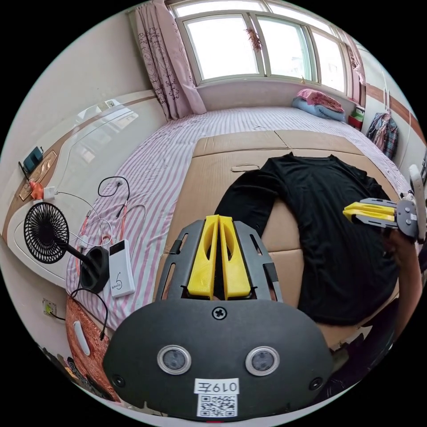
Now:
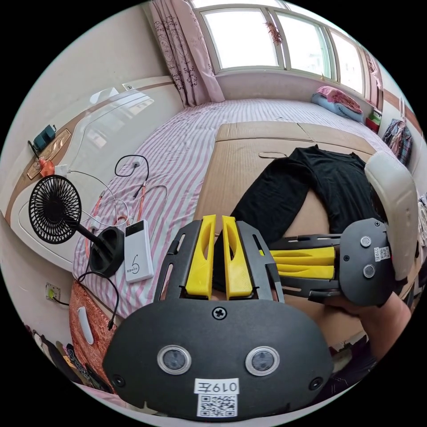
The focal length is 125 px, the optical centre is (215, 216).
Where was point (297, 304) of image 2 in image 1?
hidden
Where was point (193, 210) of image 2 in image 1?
[167, 229]
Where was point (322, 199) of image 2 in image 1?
[292, 211]
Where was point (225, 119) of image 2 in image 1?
[204, 132]
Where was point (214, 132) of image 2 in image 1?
[192, 147]
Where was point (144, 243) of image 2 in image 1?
[125, 261]
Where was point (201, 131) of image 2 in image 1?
[180, 147]
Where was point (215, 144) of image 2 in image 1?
[191, 160]
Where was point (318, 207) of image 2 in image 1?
[289, 218]
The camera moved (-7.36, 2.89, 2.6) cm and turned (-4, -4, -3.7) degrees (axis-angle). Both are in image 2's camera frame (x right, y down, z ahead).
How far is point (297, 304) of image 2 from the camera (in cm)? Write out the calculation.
Same point in image 1: hidden, so can't triangulate
Estimated depth ≈ 20.9 cm
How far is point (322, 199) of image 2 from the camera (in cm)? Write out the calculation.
Same point in image 1: (292, 211)
Lens distortion: too large to triangulate
Estimated depth ≈ 33.5 cm
